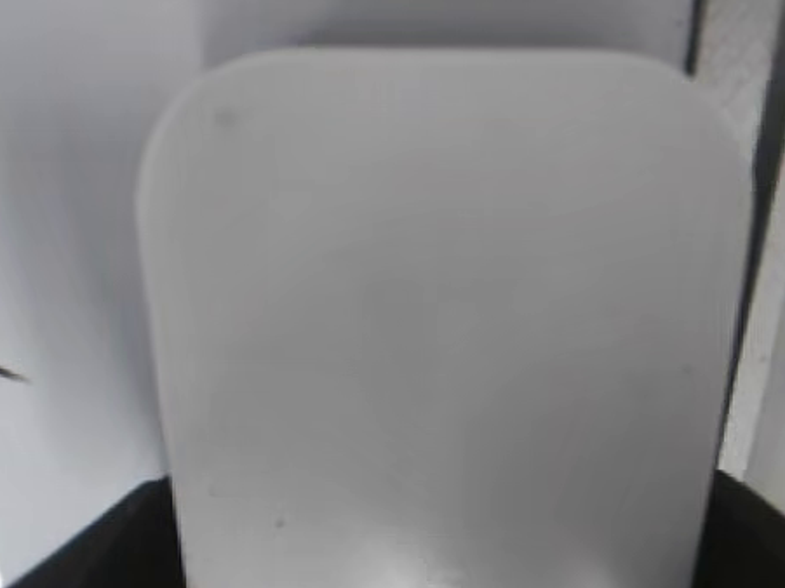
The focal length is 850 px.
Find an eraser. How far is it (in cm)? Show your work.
Pixel: (437, 369)
Edge pixels: (164, 426), (719, 426)
Size in pixels = 719 - 164 = 555 px
True size ≈ 6.4 cm
Distance = focal length × true size / size in pixels = 850 × 6.4 / 555 = 9.8 cm
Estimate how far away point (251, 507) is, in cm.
10.3
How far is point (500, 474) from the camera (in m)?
0.101
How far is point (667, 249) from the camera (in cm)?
9.1
